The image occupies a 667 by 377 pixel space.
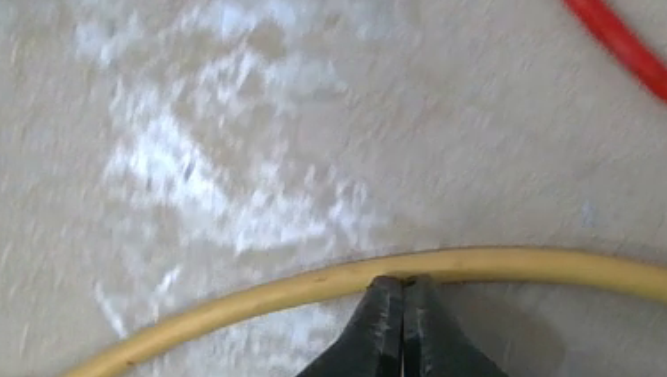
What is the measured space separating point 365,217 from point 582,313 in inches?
1.81

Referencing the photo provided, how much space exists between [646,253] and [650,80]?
0.105ft

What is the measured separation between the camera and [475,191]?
147 mm

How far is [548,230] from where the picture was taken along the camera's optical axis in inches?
5.68

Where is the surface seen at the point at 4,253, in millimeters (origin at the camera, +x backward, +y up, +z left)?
(-175, -14, 71)

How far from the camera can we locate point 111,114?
0.545 feet

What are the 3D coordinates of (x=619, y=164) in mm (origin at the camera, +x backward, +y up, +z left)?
(-140, 4, -54)

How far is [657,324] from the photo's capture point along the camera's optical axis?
0.460ft

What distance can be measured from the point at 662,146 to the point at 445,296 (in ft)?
0.164

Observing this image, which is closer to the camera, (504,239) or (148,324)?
(504,239)

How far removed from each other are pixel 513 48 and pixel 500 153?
0.065 ft

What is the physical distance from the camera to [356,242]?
15.4 cm

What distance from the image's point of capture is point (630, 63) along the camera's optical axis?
0.135 meters

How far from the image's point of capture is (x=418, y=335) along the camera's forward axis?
0.109 meters

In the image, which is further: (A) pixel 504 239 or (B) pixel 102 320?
(B) pixel 102 320

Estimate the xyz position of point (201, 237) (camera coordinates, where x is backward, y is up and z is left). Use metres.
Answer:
(-0.163, -0.010, 0.027)

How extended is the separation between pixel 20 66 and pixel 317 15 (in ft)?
0.216

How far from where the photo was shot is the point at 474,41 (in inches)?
5.73

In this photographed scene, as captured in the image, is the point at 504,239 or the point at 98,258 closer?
the point at 504,239

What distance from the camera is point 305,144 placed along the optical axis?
0.511 feet
